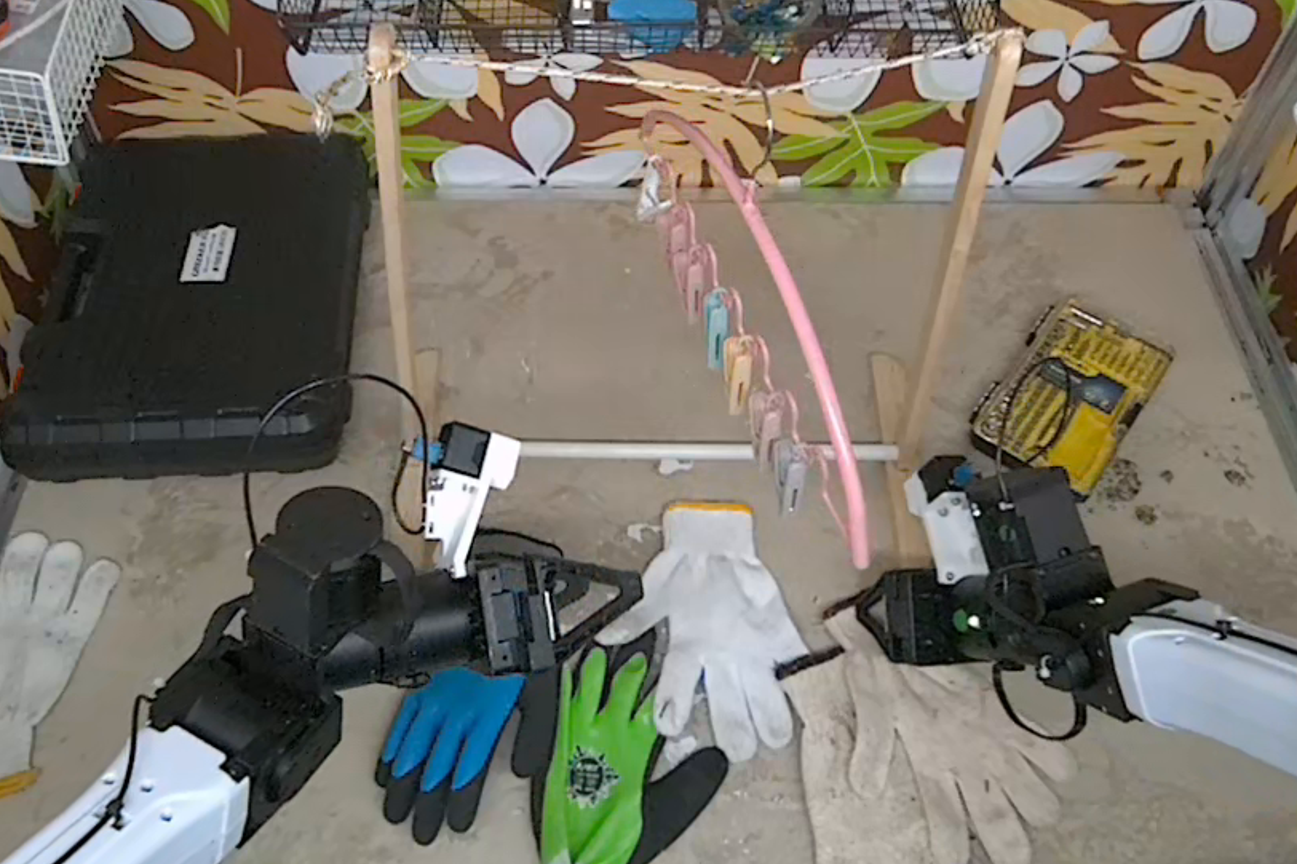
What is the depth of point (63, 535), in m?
0.983
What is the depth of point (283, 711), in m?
0.606
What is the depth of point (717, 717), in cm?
88.0
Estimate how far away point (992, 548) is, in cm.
75.8
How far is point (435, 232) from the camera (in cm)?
122.2
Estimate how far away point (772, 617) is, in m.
0.927
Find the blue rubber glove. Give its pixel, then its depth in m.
(432, 764), 0.832 m
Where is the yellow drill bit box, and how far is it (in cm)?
(1059, 404), 103.6 cm
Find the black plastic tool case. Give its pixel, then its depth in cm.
(197, 318), 104.2 cm
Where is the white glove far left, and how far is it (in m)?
(23, 615), 0.936 m
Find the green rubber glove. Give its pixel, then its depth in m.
(609, 796), 0.839 m
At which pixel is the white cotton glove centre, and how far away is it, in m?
(721, 628), 0.922 m
